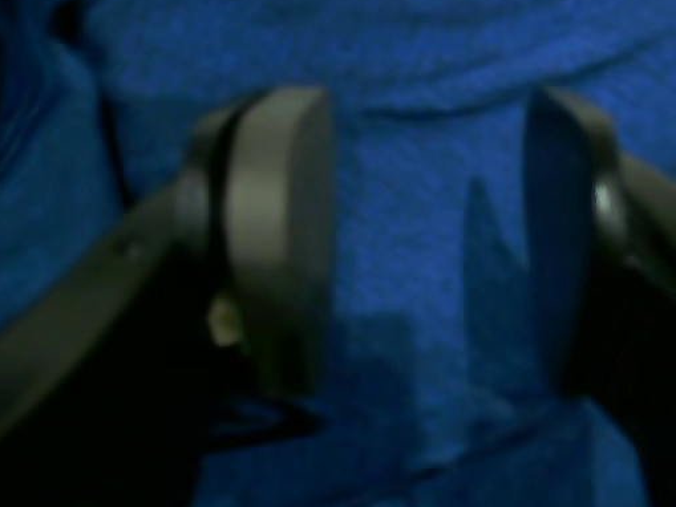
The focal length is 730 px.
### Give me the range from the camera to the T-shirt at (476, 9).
15.3 centimetres

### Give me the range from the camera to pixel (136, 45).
16.8 centimetres

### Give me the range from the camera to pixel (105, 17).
16.9 centimetres

